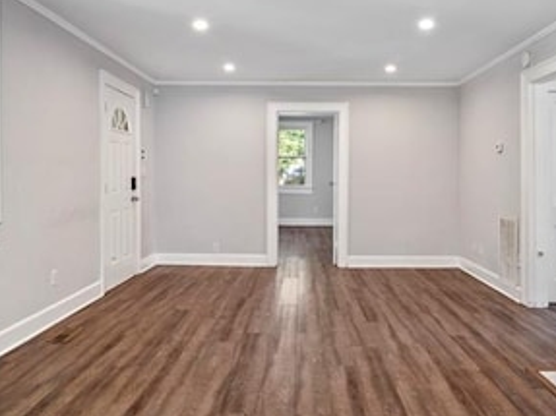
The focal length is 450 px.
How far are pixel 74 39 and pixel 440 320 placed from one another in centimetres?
398

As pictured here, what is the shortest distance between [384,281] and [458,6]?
3.13m

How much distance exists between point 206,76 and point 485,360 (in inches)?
173

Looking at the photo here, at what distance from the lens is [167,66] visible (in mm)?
5194

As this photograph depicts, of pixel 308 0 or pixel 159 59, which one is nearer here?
pixel 308 0

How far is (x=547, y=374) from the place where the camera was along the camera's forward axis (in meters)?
2.78

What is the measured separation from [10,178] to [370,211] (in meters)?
4.10

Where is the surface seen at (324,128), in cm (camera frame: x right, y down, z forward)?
(108, -182, 995)

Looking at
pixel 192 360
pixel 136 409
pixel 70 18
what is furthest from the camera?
pixel 70 18

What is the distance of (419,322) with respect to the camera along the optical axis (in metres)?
3.80

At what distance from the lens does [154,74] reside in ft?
18.5

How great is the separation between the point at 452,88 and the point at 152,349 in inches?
187

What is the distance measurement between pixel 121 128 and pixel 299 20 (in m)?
2.52

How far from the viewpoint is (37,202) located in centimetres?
358

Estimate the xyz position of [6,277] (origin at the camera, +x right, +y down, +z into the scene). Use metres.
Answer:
(-1.82, 0.45, 3.25)

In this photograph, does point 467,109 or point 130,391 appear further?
point 467,109

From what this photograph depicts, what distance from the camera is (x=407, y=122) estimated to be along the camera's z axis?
19.0ft

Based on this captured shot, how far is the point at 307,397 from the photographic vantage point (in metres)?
2.57

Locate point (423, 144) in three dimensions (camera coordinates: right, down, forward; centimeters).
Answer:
(194, -87, 582)

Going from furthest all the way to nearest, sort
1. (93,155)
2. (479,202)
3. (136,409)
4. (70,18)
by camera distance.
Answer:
(479,202)
(93,155)
(70,18)
(136,409)

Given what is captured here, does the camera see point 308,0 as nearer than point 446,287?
Yes

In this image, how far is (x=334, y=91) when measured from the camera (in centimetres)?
583

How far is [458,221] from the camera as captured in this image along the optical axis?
231 inches
